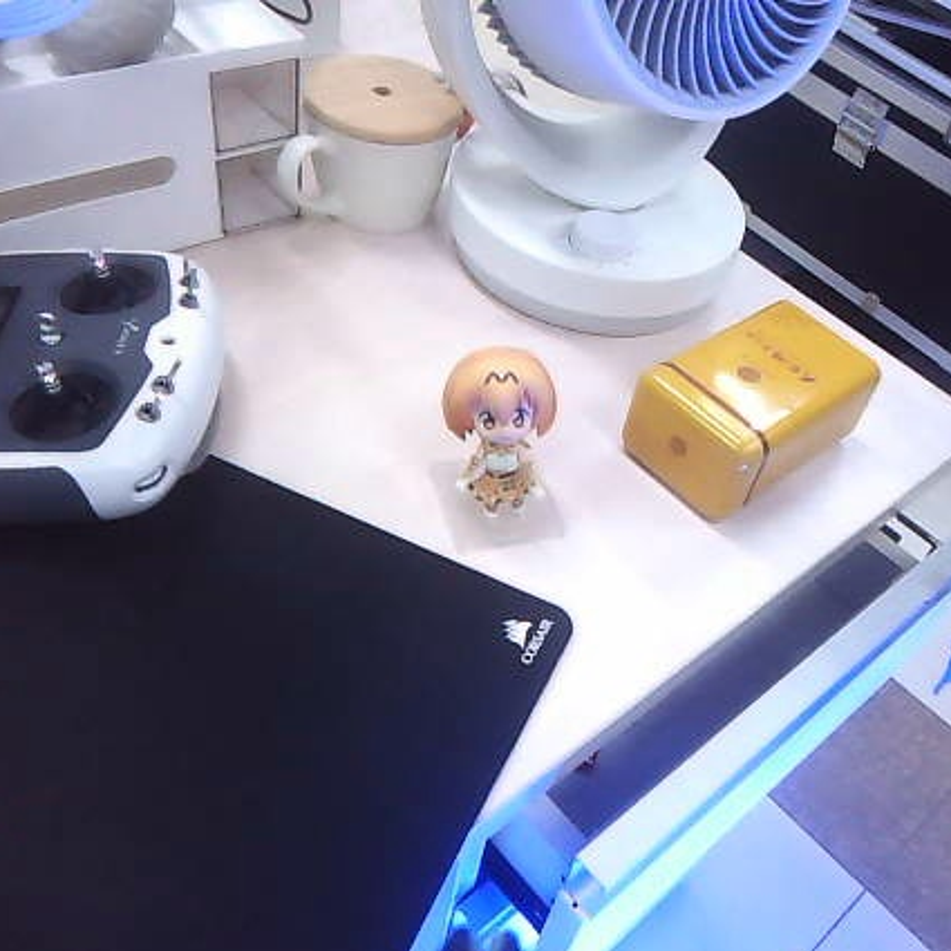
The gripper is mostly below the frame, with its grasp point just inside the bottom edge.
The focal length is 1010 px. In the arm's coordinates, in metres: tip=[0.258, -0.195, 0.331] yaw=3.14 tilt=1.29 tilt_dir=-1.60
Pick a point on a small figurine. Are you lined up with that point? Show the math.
Small figurine: at (502, 401)
Going straight down, the gripper lands: below the picture
Error right in the picture: about -0.010 m
Error up in the picture: about 0.344 m
Picture right, in the arm's axes = (cos(yaw), sin(yaw)) = (cos(3.14), sin(3.14)) = (-1.000, 0.002)
Picture up, in the arm's axes = (-sin(yaw), cos(yaw)) = (-0.002, -1.000)
Move = error right * picture right + error up * picture up = -0.010 * (-1.000, 0.002) + 0.344 * (-0.002, -1.000) = (0.009, -0.344) m
Target = tip + move = (0.258, -0.195) + (0.009, -0.344) = (0.267, -0.539) m
Length of the move = sqrt(0.009^2 + (-0.344)^2) = 0.344 m
Lined up (within 0.02 m)? 0.344 >= 0.02, so no
